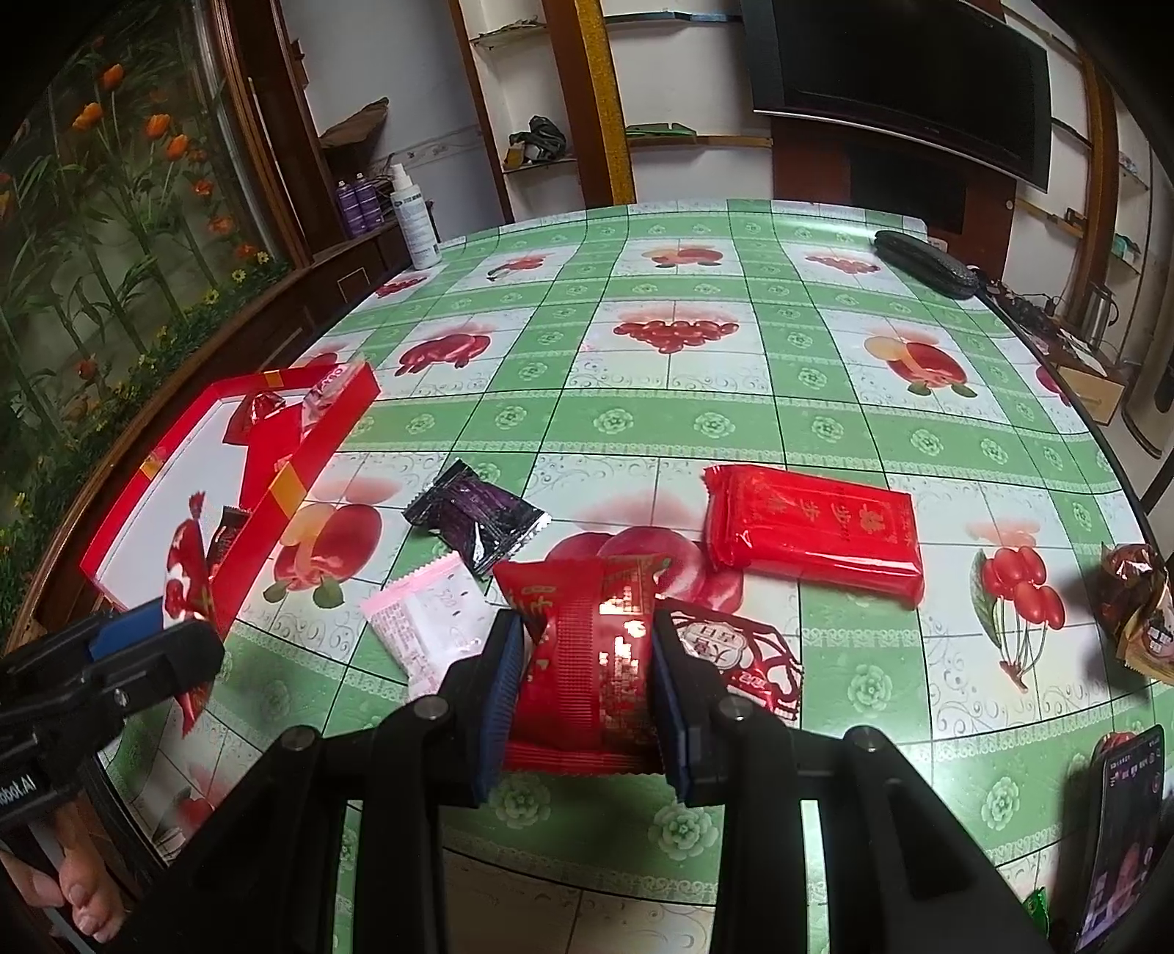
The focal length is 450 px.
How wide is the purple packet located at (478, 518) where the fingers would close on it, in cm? That'd be about 3.8 cm.
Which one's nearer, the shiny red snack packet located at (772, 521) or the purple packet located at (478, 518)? The shiny red snack packet, I think.
